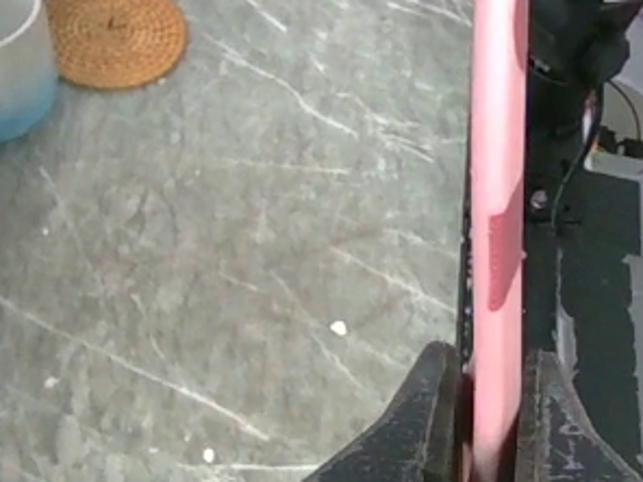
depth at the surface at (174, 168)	0.639 m
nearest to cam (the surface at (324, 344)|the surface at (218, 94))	the surface at (324, 344)
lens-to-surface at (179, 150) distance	0.648 m
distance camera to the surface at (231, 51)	0.697 m
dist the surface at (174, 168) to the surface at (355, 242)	0.124 m
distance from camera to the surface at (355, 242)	0.620 m
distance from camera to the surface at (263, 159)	0.649 m
